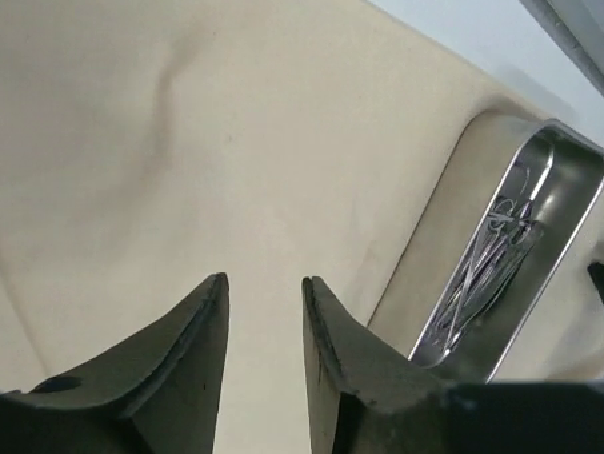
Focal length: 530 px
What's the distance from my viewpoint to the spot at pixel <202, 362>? 101 mm from the camera.
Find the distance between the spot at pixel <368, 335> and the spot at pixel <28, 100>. About 152 mm, straight-line.
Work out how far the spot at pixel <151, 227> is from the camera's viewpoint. Looks like 235 mm.
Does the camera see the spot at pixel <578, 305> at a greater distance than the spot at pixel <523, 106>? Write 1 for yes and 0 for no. 1
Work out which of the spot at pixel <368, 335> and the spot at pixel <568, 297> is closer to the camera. That would be the spot at pixel <368, 335>.
